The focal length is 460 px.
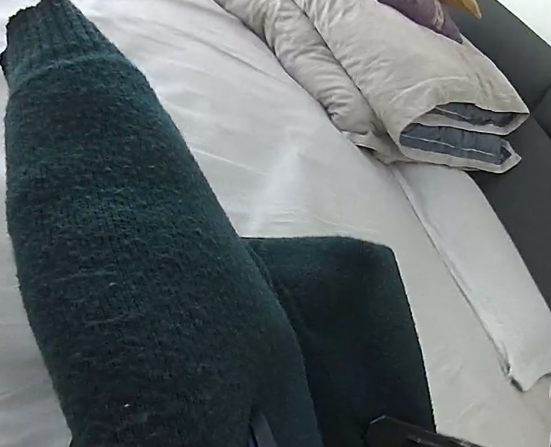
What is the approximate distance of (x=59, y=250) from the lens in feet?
0.328

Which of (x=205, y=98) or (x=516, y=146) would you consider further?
(x=516, y=146)

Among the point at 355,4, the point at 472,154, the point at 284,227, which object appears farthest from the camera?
the point at 472,154

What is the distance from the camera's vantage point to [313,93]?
1111 millimetres

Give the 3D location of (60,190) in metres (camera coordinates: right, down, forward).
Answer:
(-0.054, -0.010, 0.108)

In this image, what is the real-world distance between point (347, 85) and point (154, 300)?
1026mm

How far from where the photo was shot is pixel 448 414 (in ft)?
1.866

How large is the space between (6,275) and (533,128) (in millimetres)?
1610

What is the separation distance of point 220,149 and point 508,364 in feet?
2.648

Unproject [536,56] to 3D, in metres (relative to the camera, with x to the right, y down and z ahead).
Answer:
(0.973, -0.634, 1.406)

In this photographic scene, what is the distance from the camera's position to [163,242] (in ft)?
0.360

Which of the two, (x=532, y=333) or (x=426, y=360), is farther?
(x=532, y=333)

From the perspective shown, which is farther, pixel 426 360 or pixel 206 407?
pixel 426 360

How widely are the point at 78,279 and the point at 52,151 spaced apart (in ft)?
0.131

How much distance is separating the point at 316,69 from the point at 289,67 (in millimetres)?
85

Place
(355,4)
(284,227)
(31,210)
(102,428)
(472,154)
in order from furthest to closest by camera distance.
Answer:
(472,154) → (355,4) → (284,227) → (31,210) → (102,428)

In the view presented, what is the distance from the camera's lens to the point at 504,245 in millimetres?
1233

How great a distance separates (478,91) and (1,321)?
49.24 inches

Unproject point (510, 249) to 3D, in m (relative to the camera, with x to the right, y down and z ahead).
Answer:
(0.710, 0.050, 1.253)

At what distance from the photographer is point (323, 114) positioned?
110.0 centimetres

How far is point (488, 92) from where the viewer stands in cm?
121.5

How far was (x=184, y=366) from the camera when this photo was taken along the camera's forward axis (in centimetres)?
9.6

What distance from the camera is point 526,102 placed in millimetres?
1414
